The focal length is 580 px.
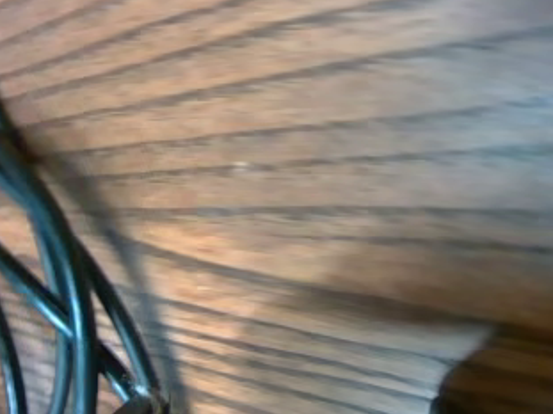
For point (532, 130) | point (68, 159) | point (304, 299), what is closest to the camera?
point (532, 130)

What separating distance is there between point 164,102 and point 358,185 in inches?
1.72

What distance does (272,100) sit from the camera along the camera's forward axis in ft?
0.326

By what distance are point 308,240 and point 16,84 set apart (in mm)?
84

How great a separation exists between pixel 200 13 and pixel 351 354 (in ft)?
0.219

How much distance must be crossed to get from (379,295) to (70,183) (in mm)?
80

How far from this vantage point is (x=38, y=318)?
6.23 inches

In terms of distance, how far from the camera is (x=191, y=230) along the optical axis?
11.8 cm

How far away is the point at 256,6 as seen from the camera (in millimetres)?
97

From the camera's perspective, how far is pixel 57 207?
130 mm

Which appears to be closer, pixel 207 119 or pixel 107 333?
pixel 207 119

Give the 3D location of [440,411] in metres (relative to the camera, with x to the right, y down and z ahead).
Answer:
(0.025, 0.031, 0.085)

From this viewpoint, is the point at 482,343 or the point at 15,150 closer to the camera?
the point at 482,343

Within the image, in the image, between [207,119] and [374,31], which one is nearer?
[374,31]

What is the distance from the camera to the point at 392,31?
85 millimetres

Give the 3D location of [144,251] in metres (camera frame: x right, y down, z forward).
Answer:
(-0.028, 0.010, 0.127)

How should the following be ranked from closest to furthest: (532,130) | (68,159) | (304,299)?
(532,130), (304,299), (68,159)

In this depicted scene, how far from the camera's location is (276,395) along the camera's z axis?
116mm

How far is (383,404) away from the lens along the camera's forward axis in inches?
3.99

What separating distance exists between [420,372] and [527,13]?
0.191 ft

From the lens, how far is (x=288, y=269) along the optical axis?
106 millimetres

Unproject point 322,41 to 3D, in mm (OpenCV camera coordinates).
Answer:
(7, -26, 91)

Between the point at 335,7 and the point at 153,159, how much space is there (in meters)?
0.050
